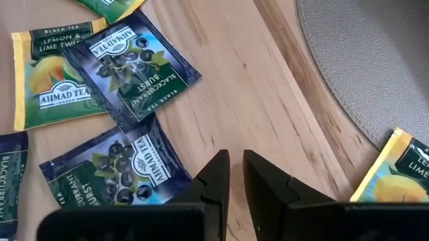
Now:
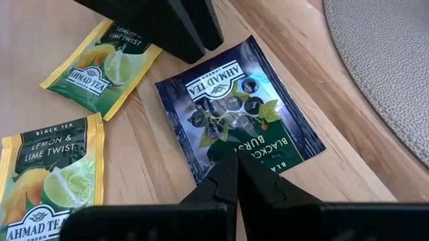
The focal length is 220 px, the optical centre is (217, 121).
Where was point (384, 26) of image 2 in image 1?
[338, 17]
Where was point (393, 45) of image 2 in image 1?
[340, 29]
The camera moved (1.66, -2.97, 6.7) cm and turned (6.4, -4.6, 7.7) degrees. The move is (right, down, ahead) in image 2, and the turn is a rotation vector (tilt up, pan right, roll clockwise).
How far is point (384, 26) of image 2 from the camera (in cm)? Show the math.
Match in image 1: (338, 17)
Lens distortion: small
Corrected for the turn = (338, 17) rotated by (-6.4, 4.6, -7.7) degrees = (342, 26)
Shift in x = 342 - 384 = -42 px
Pixels from centre = 342 - 217 = 125 px
Depth = (focal length * move right - pixels from centre * move ahead) / shift = (220 * 1.66 - 125 * 6.7) / (-42) = (365.2 - 837.5) / (-42) = -472.3 / (-42) = 11.2 cm
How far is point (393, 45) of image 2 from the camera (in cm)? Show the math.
Match in image 1: (340, 29)
Lens distortion: small
Corrected for the turn = (340, 29) rotated by (-6.4, 4.6, -7.7) degrees = (346, 37)
Shift in x = 346 - 393 = -47 px
Pixels from centre = 346 - 217 = 129 px
Depth = (focal length * move right - pixels from centre * move ahead) / shift = (220 * 1.66 - 129 * 6.7) / (-47) = (365.2 - 864.3) / (-47) = -499.1 / (-47) = 10.6 cm
